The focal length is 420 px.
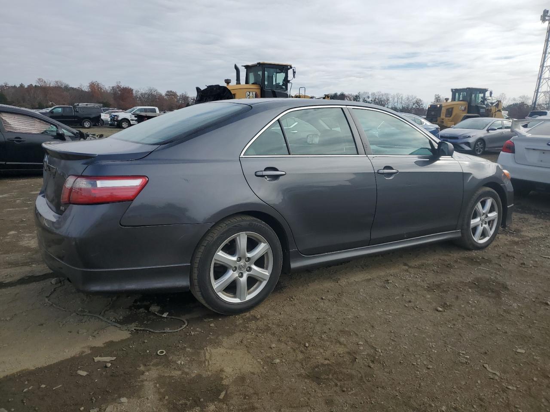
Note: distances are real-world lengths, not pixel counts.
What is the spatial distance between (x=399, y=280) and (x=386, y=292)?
0.34 m

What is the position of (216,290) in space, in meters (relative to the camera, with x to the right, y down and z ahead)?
(-0.41, 0.59, 2.93)

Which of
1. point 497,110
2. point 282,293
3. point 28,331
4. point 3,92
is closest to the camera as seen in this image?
point 28,331

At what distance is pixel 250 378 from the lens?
237 cm

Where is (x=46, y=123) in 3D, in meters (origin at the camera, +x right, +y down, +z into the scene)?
(-4.69, -1.69, 8.60)

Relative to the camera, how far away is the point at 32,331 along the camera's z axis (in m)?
2.78

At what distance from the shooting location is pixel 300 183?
320 cm

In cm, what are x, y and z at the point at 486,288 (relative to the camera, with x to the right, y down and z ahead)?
(185, 72, 366)

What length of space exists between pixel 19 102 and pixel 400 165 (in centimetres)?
5935

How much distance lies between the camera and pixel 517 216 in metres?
6.27

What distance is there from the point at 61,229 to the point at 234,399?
4.87 ft

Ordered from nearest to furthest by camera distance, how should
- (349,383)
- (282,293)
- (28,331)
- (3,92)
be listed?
(349,383) → (28,331) → (282,293) → (3,92)

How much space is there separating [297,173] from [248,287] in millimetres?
964

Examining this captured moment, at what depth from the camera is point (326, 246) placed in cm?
345

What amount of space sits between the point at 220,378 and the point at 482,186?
11.8 ft

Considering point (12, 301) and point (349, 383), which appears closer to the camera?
point (349, 383)

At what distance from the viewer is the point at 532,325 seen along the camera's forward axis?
3043 mm

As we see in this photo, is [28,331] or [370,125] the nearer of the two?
[28,331]

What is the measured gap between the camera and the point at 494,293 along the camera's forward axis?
3.55 metres

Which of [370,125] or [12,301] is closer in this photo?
[12,301]

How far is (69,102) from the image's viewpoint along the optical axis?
210 feet

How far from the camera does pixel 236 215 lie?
2955 millimetres

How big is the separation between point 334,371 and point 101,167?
1.86 metres
